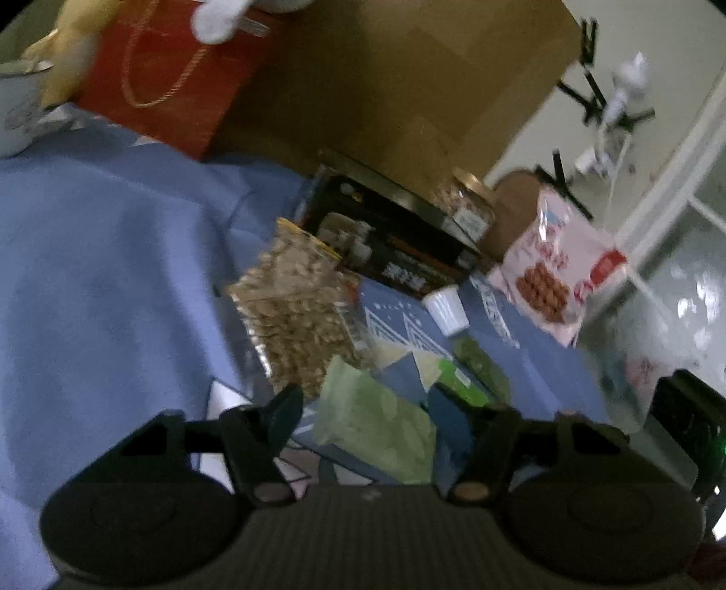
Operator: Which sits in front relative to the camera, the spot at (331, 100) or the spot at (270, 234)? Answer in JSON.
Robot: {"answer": "spot at (270, 234)"}
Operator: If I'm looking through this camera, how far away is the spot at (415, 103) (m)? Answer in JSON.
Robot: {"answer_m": 0.441}
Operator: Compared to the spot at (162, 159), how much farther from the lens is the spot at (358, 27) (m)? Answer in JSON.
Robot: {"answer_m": 0.074}
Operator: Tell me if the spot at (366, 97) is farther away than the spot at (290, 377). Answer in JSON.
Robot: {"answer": true}
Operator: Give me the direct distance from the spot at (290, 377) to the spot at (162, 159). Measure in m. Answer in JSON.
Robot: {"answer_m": 0.274}
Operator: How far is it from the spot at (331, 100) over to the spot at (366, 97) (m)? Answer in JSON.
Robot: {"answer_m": 0.052}
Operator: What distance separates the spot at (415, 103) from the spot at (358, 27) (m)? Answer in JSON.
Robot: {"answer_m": 0.150}
